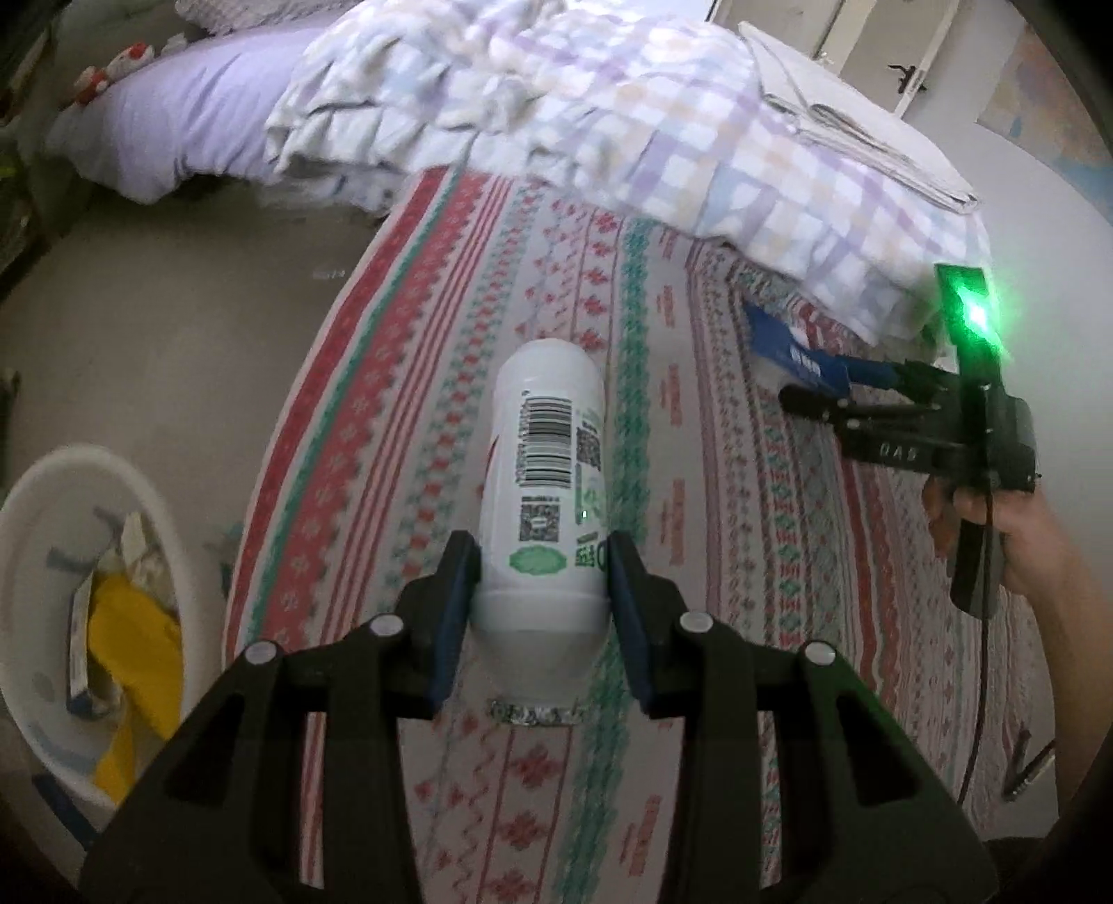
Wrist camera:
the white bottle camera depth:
0.09 meters
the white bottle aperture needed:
0.03 meters
